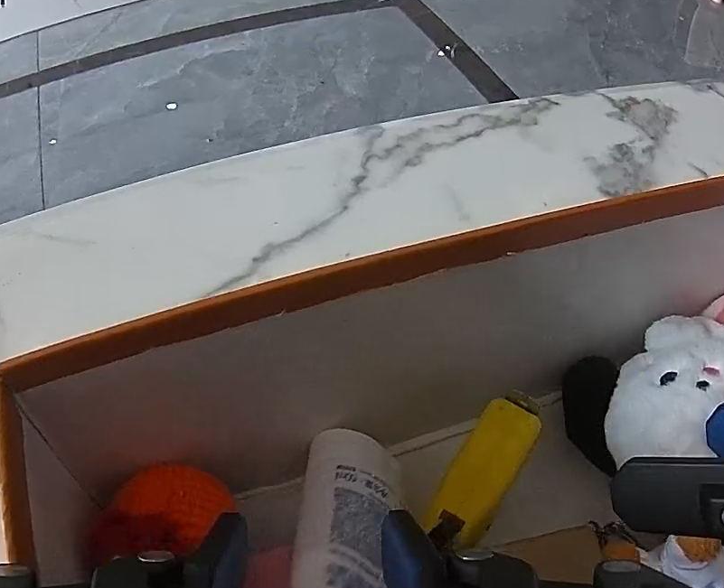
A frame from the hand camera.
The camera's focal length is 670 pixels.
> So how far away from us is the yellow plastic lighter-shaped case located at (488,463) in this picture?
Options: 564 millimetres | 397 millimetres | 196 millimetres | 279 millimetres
196 millimetres
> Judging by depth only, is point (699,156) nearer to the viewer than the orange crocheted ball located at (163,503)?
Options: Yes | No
No
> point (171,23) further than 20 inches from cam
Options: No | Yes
Yes
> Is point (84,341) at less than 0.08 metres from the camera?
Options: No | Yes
No
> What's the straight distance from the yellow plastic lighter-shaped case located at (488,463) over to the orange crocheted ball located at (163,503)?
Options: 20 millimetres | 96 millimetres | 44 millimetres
96 millimetres
